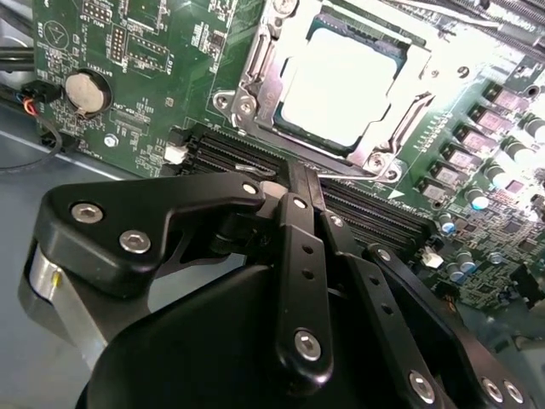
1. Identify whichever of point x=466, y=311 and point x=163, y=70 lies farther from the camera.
point x=466, y=311
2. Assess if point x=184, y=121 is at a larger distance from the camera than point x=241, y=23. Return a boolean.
True
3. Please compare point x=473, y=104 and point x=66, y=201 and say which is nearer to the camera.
point x=66, y=201
